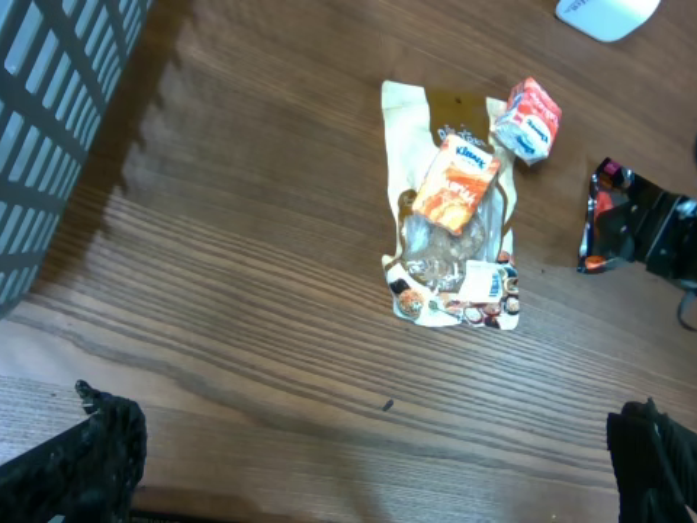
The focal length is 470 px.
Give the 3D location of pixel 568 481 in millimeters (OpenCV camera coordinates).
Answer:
(242, 242, 498)

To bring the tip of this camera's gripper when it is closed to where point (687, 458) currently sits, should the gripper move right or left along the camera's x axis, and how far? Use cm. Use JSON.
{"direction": "right", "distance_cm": 4.7}

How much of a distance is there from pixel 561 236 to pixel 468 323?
0.154 m

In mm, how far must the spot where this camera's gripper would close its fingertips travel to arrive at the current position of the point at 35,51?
196

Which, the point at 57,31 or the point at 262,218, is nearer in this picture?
the point at 57,31

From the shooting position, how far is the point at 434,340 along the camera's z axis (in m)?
0.454

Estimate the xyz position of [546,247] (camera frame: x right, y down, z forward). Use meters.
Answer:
(0.211, -0.015, 0.488)

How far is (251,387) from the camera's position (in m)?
0.409

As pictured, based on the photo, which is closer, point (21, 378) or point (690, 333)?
point (21, 378)

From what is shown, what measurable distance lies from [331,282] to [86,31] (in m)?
0.257

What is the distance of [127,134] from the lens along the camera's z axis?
1.253 feet

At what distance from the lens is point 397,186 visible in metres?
0.429

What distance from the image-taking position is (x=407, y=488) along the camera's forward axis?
0.447m

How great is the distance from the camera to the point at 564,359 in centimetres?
49.6

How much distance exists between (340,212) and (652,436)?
1.192 ft

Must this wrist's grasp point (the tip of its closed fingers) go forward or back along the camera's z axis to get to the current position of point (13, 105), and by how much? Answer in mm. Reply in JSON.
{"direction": "forward", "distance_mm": 98}

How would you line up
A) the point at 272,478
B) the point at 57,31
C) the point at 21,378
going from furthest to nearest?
the point at 272,478 > the point at 21,378 > the point at 57,31

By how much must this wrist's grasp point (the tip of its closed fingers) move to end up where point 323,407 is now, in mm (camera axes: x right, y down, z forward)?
(-28, 97, 330)

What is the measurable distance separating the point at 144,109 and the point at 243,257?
0.460ft

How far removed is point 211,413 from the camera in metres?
0.400

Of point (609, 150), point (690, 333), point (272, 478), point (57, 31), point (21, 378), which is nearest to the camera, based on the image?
point (57, 31)

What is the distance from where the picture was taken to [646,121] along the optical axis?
523mm

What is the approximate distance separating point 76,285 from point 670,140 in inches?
24.98

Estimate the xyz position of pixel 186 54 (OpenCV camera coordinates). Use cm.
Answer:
(-13.1, -16.9, 39.2)

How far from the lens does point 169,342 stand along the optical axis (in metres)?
0.392

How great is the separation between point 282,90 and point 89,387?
286 millimetres
